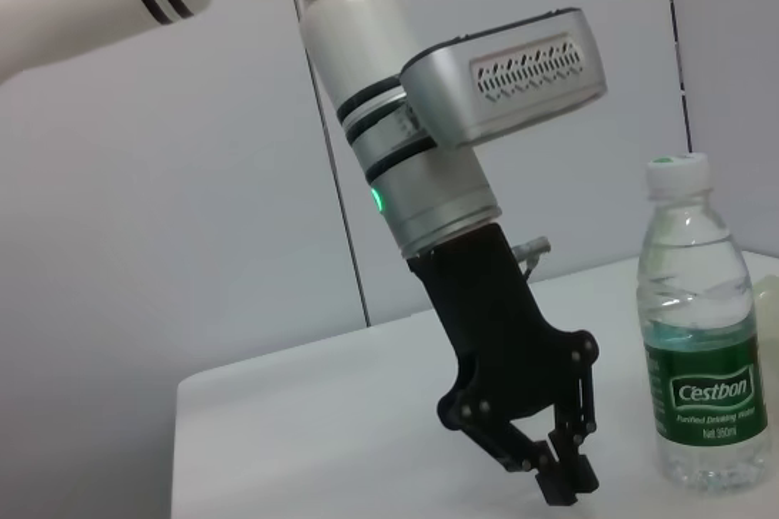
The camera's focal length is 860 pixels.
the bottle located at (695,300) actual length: 7.1 inches
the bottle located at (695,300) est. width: 2.2 inches
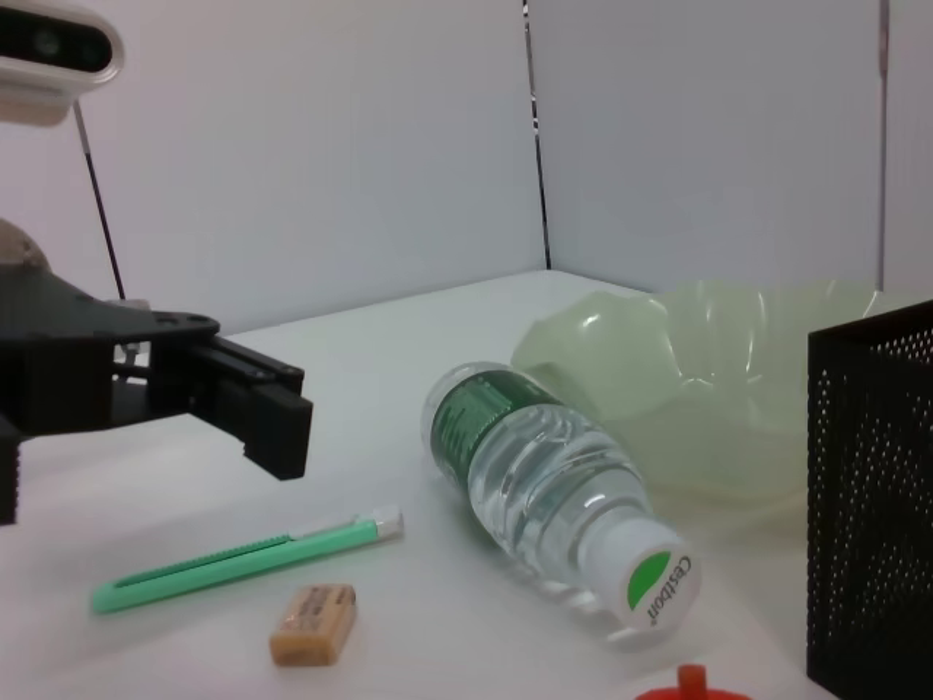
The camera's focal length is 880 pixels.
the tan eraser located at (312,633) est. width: 1.0 inches
